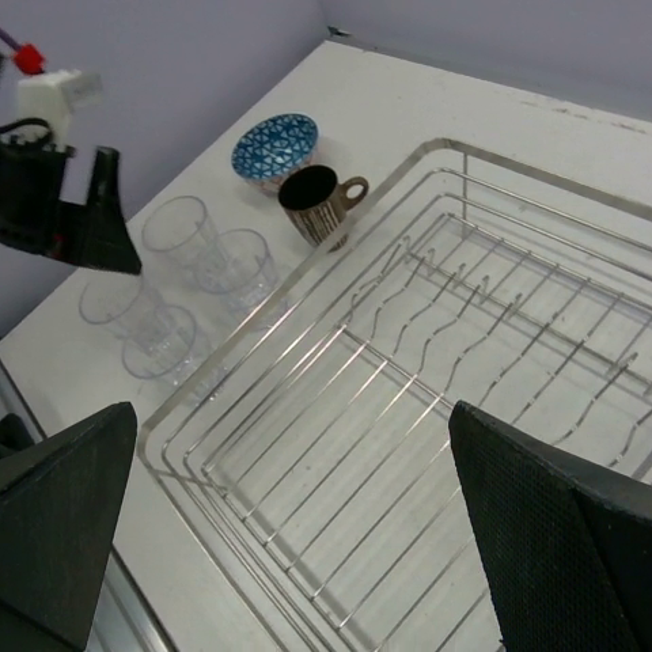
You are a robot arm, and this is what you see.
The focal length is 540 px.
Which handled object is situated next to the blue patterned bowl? A brown mug.
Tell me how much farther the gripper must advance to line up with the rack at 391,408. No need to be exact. 184 mm along the approach axis.
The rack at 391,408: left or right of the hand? Easy: right.
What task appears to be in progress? Possibly loading or unloading a dish rack.
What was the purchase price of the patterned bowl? The photo cannot show that.
